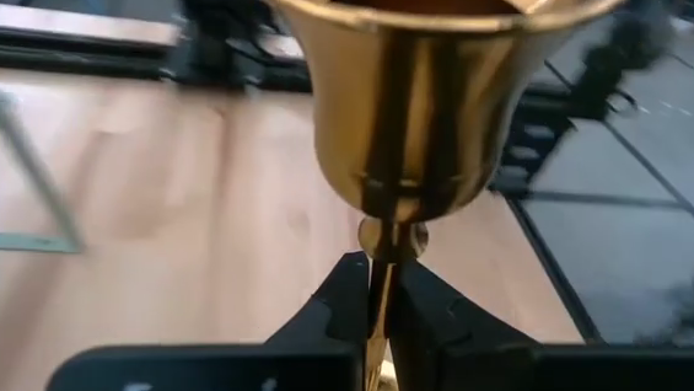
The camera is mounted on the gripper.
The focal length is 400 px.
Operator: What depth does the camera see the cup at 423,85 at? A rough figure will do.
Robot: 6 centimetres
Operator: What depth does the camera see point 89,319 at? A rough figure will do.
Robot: 29 centimetres
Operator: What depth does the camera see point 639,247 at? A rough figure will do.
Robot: 174 centimetres
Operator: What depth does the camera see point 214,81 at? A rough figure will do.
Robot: 53 centimetres
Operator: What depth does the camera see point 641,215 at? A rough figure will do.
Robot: 191 centimetres
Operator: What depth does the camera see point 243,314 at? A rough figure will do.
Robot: 31 centimetres
